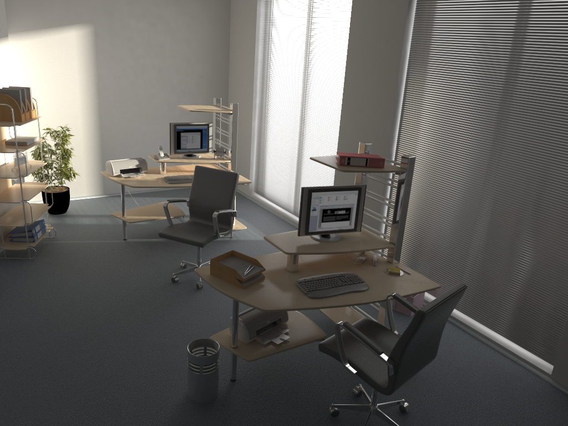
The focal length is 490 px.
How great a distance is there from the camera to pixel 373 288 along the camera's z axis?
3355 mm

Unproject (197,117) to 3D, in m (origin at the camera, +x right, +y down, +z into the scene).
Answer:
(-1.32, -1.46, 7.50)

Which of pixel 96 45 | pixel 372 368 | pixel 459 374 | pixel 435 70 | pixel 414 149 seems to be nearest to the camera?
pixel 372 368

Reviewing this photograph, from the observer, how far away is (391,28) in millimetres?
4613

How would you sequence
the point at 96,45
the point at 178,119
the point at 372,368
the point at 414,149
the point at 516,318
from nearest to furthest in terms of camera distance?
the point at 372,368
the point at 516,318
the point at 414,149
the point at 96,45
the point at 178,119

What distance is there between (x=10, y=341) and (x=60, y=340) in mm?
355

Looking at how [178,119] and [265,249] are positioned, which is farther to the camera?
[178,119]

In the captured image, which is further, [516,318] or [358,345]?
[516,318]

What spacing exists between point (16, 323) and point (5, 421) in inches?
45.3

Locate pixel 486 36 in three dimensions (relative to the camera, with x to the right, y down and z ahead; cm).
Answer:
(160, -139, 387)

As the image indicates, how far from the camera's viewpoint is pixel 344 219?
3.70 meters

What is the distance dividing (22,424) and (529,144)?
392 centimetres

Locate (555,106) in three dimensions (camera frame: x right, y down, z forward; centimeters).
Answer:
(192, -76, 348)

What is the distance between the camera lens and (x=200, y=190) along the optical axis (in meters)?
4.90

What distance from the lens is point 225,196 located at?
4.80 meters

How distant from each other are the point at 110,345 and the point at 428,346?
2370 millimetres

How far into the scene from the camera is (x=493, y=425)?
3.22m

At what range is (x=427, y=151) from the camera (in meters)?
4.52

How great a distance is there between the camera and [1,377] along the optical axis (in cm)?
335

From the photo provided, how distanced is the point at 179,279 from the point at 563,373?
336 centimetres

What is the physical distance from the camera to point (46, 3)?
19.7 ft

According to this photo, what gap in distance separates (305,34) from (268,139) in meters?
1.54

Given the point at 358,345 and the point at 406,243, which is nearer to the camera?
the point at 358,345
